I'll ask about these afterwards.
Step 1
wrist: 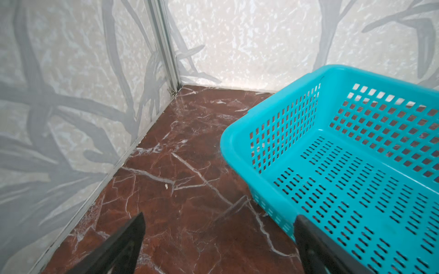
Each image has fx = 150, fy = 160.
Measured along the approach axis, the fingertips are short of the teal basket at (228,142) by 8 centimeters.
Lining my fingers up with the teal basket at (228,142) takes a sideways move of 1 centimeter right.
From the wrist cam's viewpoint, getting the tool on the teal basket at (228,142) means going up.
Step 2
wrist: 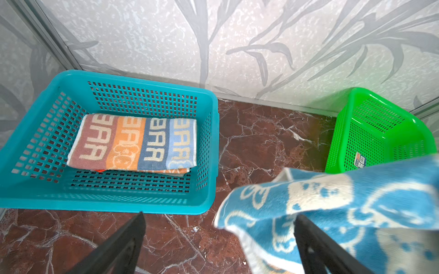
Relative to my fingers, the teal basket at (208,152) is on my left.
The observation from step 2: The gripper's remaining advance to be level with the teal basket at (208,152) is 22 centimeters.
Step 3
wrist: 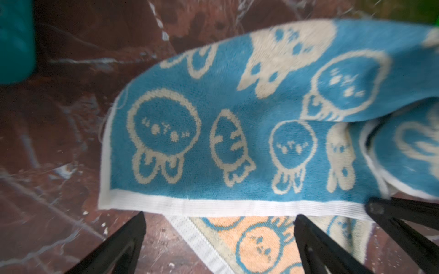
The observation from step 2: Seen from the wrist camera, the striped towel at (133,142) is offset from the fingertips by 20 centimeters left.
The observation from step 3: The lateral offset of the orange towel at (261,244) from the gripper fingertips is 4 centimeters right.
